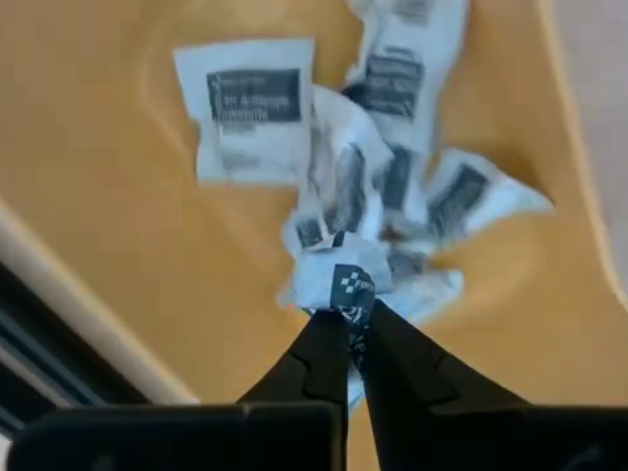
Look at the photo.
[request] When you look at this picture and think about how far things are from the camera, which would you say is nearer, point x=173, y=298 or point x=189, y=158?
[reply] point x=173, y=298
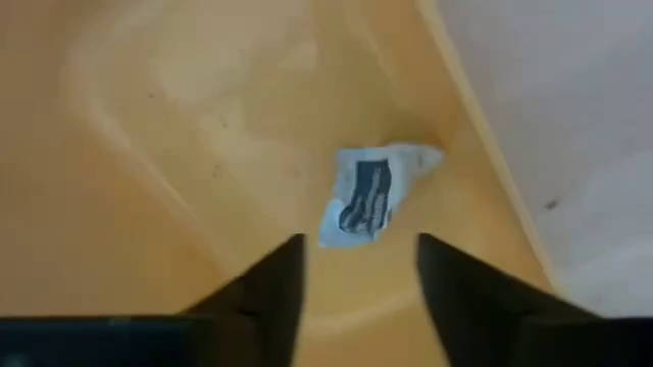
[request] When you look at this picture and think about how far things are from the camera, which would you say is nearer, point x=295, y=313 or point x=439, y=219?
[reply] point x=295, y=313
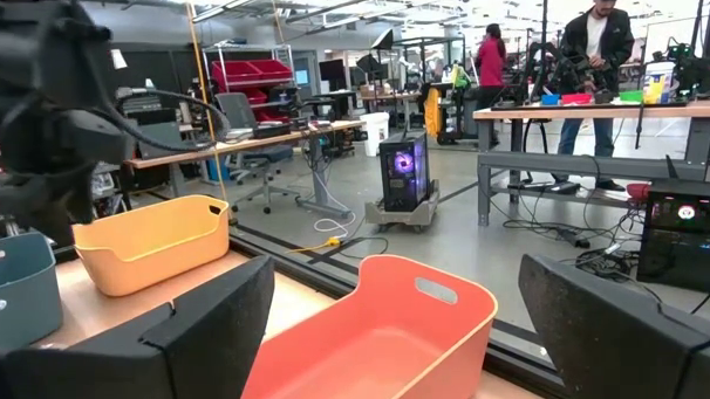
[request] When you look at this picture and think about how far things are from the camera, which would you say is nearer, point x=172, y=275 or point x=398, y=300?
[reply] point x=398, y=300
